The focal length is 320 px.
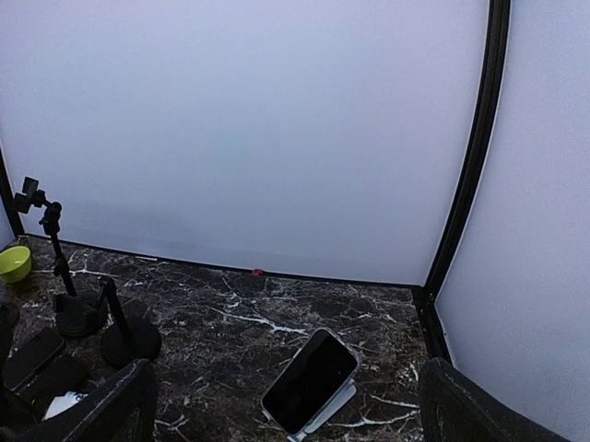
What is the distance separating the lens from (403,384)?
17.32 inches

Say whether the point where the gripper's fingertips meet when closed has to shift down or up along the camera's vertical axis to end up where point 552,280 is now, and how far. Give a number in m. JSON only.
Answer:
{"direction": "down", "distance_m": 0.022}

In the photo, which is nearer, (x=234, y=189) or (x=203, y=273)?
(x=234, y=189)

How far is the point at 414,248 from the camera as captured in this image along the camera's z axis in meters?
0.645

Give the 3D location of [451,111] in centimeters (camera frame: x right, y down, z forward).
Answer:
(30.4, -20.3, 50.4)

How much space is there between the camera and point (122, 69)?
0.528 metres

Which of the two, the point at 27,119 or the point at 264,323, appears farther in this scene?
the point at 27,119

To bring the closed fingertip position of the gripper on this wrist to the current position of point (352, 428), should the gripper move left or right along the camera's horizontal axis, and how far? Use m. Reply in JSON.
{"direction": "right", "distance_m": 0.094}

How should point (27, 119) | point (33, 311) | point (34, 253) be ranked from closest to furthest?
point (33, 311), point (27, 119), point (34, 253)

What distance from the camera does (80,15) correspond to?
1.539 feet

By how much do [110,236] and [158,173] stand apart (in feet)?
0.811

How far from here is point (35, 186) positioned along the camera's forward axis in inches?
14.43

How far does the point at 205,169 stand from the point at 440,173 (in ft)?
1.530

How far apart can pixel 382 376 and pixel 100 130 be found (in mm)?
739

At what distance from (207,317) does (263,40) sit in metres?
0.511

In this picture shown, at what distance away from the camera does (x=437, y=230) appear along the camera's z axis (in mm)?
620

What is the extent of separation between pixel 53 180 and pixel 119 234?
241 millimetres

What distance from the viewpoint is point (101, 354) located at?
17.49 inches

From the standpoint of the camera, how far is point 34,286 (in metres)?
0.558

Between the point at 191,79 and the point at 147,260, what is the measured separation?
41.9 cm

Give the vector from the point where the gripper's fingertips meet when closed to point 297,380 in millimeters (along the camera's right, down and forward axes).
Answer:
(14, 152, 276)

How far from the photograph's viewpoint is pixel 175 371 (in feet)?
1.457

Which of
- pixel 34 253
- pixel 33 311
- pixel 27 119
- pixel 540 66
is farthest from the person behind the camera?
pixel 34 253

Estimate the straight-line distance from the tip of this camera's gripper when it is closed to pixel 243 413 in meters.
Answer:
0.378

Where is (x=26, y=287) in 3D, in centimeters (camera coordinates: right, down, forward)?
(-60.6, 15.4, 55.1)

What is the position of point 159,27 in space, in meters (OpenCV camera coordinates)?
(-0.238, -0.367, 0.484)

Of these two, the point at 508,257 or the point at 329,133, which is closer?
the point at 508,257
